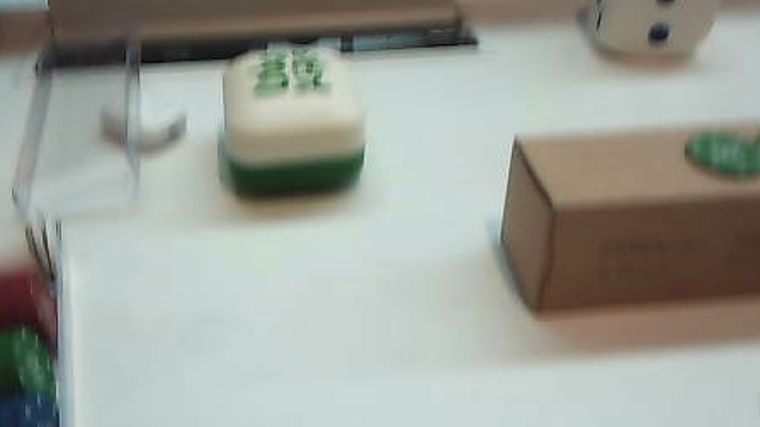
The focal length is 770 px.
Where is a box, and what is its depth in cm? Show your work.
Pixel: (616, 220)
Edges: (672, 131), (683, 298)
Size in the image = sqrt((683 - 672)^2 + (298 - 131)^2) = 167 px
Physical size ≈ 8.8 cm
Distance from the camera = focal length * physical size / size in the image = 770 * 8.8 / 167 = 40.6 cm
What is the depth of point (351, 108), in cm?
46.8
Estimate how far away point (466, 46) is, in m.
0.658
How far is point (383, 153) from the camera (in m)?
0.527
